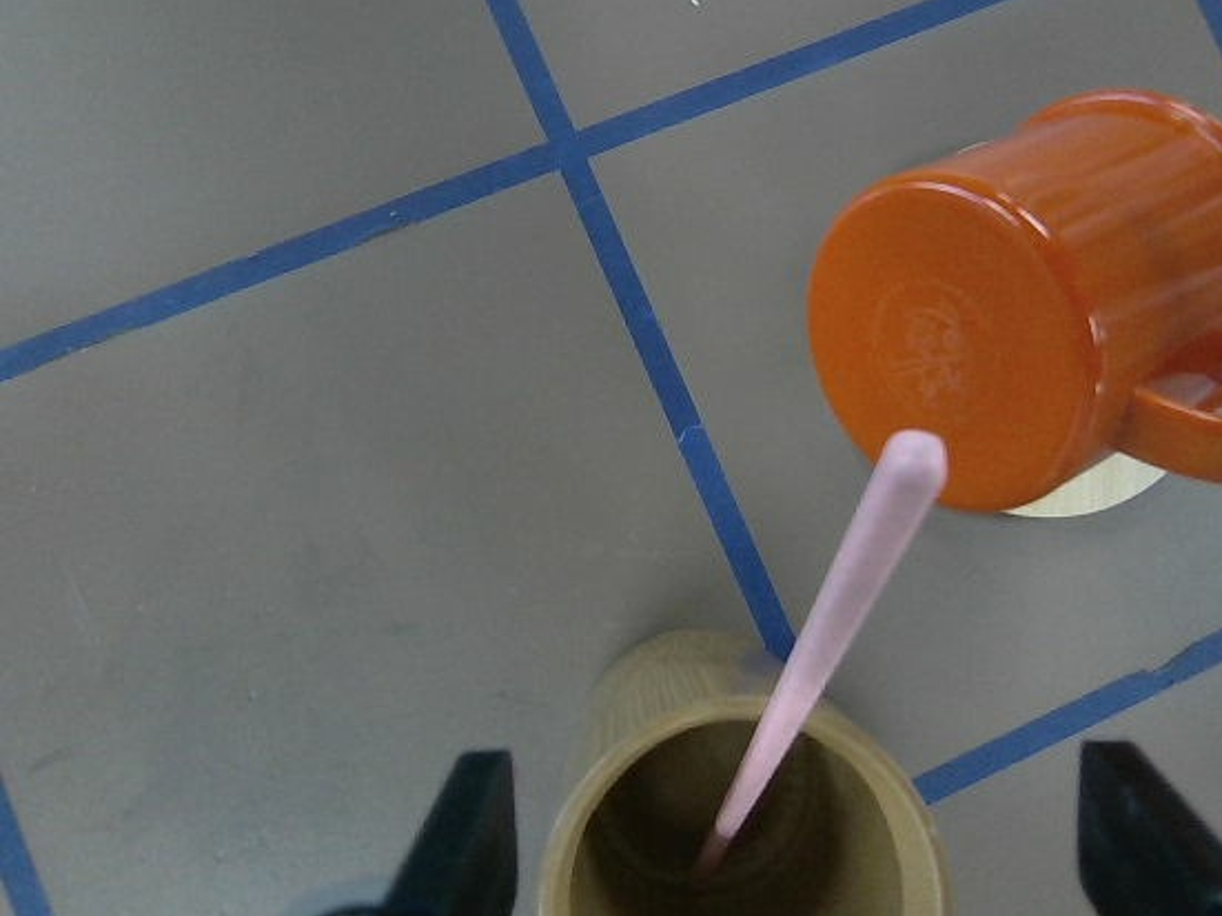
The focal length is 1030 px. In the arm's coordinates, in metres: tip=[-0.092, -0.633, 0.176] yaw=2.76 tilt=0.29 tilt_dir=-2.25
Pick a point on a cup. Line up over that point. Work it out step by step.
Cup: pixel (1056, 296)
Spot straight below the gripper: (760, 740)
Offset right in the picture ≈ 0.045 m
Offset up in the picture ≈ 0.075 m
Picture right, in the arm's axes = (cos(yaw), sin(yaw)) = (cos(2.76), sin(2.76)) = (-0.928, 0.372)
Picture up, in the arm's axes = (-sin(yaw), cos(yaw)) = (-0.372, -0.928)
Move = offset right × picture right + offset up × picture up = 0.045 × (-0.928, 0.372) + 0.075 × (-0.372, -0.928) = (-0.070, -0.053) m
New position = tip + move = (-0.092, -0.633) + (-0.070, -0.053) = (-0.162, -0.686) m
Length of the move = √((-0.070)² + (-0.053)²) = 0.088 m
Lined up before the move (within 0.02 m)? 0.088 ≥ 0.02, so no
